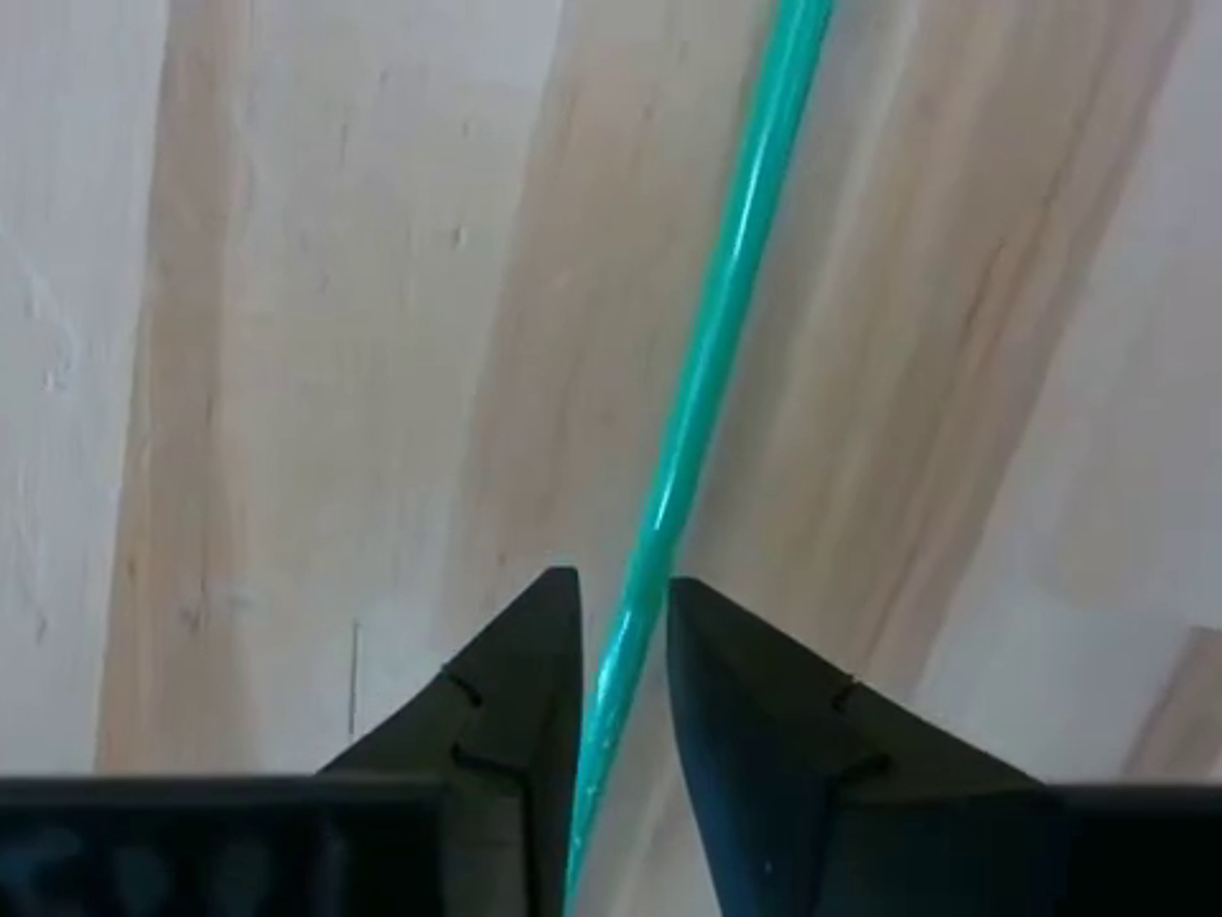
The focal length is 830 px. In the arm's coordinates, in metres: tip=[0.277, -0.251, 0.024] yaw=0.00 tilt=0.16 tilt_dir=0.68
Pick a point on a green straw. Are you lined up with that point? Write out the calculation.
Green straw: at (703, 421)
Spot straight below the gripper: (601, 571)
Gap right in the picture ≈ 0.014 m
Gap up in the picture ≈ 0.023 m
Picture right, in the arm's axes = (cos(yaw), sin(yaw)) = (cos(0.00), sin(0.00)) = (1.000, 0.000)
Picture up, in the arm's axes = (-sin(yaw), cos(yaw)) = (0.000, 1.000)
Move = gap right × picture right + gap up × picture up = 0.014 × (1.000, 0.000) + 0.023 × (0.000, 1.000) = (0.014, 0.023) m
New position = tip + move = (0.277, -0.251) + (0.014, 0.023) = (0.291, -0.228) m
Length of the move = √(0.014² + 0.023²) = 0.027 m
Lined up (within 0.02 m)? 0.027 ≥ 0.02, so no
